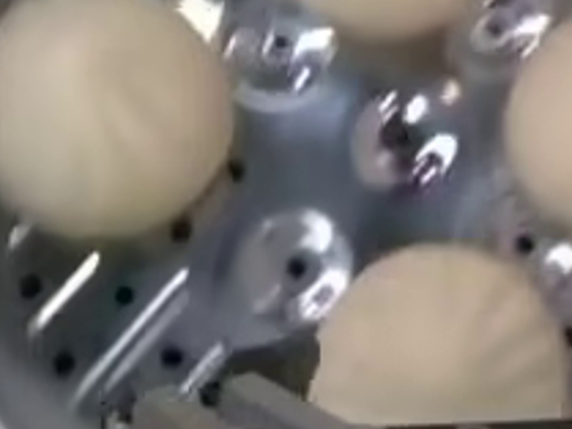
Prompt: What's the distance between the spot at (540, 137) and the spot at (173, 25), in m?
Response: 0.111

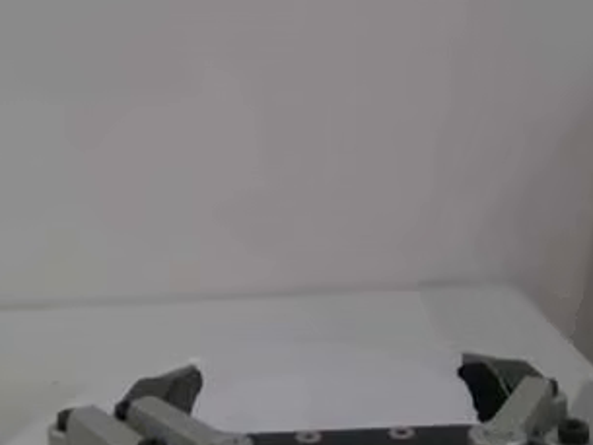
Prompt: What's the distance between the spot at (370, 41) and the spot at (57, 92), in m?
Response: 0.284

